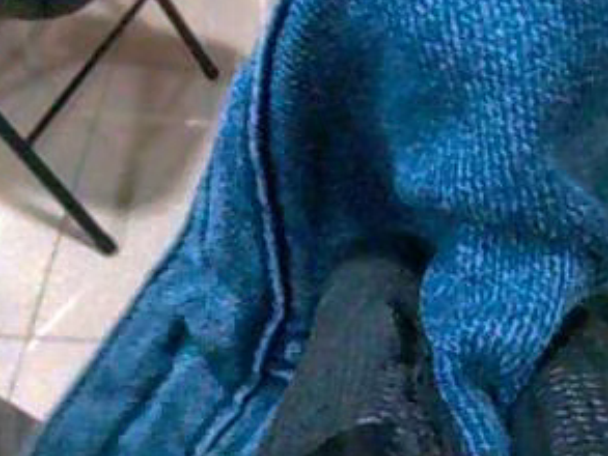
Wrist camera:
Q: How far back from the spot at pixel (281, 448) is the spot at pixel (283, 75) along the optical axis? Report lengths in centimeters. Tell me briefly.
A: It's 2.5 centimetres farther away.
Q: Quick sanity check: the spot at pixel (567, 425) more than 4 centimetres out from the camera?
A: yes
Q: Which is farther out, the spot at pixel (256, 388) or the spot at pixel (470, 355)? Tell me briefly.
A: It's the spot at pixel (256, 388).
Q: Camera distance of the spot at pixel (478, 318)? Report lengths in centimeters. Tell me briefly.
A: I'd say 7.1 centimetres.
